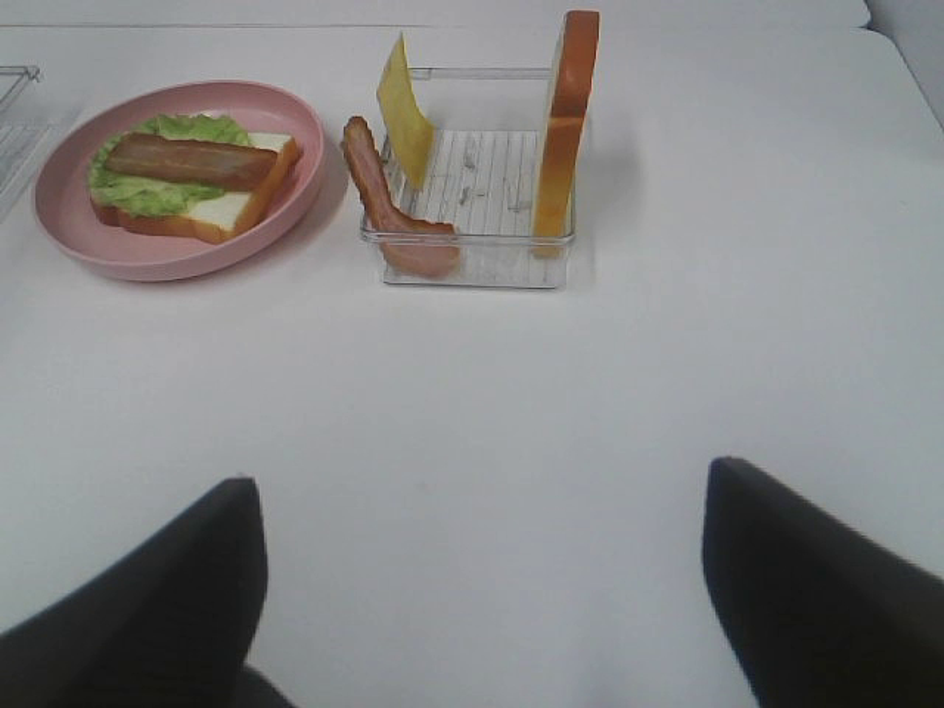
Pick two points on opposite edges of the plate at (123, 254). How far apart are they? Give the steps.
Physical size ~ 19.9 cm
Edge pixels: (42, 223), (323, 139)
Size in pixels = sqrt((323 - 42)**2 + (223 - 139)**2) = 293 px
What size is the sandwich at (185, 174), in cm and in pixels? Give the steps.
Physical size ~ 13.5 cm
Edge pixels: (92, 162), (277, 187)
Size in pixels = sqrt((277 - 92)**2 + (187 - 162)**2) = 187 px
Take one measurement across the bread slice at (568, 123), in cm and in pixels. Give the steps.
Physical size ~ 2.1 cm
Edge pixels: (545, 120), (582, 126)
Size in pixels = sqrt((582 - 545)**2 + (126 - 120)**2) = 37 px
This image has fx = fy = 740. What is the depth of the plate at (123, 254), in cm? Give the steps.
Depth = focal length * physical size / size in pixels = 740 * 19.9 / 293 = 50.3 cm
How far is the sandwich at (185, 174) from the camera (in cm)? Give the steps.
Depth = focal length * physical size / size in pixels = 740 * 13.5 / 187 = 53.4 cm
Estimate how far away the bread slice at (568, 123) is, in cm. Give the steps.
Depth = focal length * physical size / size in pixels = 740 * 2.1 / 37 = 42.0 cm
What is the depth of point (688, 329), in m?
0.449
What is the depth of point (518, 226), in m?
0.516
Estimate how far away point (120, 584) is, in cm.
8.5
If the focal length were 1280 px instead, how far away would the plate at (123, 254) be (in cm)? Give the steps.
Depth = focal length * physical size / size in pixels = 1280 * 19.9 / 293 = 86.9 cm
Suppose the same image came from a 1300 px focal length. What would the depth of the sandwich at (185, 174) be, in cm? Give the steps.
Depth = focal length * physical size / size in pixels = 1300 * 13.5 / 187 = 93.9 cm
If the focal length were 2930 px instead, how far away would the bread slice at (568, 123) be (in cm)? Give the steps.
Depth = focal length * physical size / size in pixels = 2930 * 2.1 / 37 = 166.3 cm
